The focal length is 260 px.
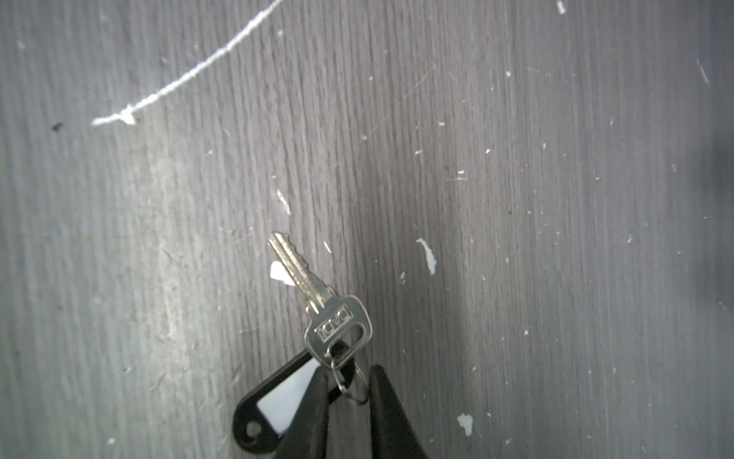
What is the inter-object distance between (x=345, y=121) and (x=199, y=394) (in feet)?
0.343

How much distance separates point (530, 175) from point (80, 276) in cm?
18.0

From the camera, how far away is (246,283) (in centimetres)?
9.1

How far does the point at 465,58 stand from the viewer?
113 mm

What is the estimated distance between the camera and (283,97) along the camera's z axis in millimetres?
93

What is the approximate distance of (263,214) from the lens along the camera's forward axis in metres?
0.092

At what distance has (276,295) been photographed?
0.093 m

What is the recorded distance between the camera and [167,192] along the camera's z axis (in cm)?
8.4

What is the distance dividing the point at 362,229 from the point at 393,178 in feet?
0.077

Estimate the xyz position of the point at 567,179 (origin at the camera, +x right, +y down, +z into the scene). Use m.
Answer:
(0.109, -0.025, 0.130)

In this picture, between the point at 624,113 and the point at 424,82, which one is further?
the point at 624,113

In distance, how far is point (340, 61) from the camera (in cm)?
9.8

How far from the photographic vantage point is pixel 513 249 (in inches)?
4.80

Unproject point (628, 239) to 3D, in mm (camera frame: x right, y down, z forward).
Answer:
(153, 4, 142)

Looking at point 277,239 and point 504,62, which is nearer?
point 277,239

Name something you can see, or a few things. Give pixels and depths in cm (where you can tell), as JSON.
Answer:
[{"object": "black tag", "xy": [278, 406], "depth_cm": 9.1}, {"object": "keys", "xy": [337, 326], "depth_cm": 9.8}, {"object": "small ring", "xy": [352, 383]}]

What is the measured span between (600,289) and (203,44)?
0.209 m

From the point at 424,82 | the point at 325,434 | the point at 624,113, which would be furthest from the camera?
the point at 624,113
